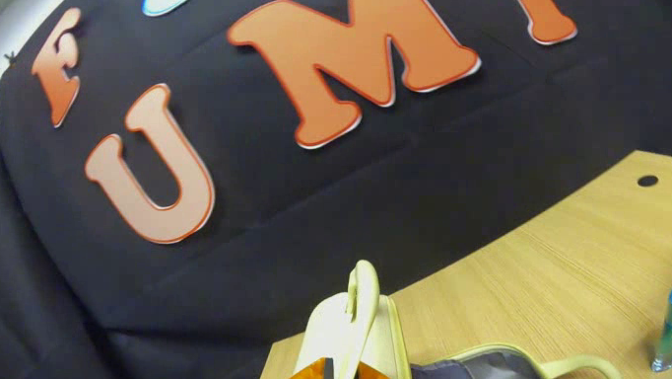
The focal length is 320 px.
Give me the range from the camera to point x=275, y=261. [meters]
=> 0.569
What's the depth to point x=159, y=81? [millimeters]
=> 489
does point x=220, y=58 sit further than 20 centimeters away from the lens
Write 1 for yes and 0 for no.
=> 1
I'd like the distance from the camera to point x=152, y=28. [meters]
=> 0.462
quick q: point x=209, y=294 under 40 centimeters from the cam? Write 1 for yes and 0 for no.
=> 0
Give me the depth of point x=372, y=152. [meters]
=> 0.510
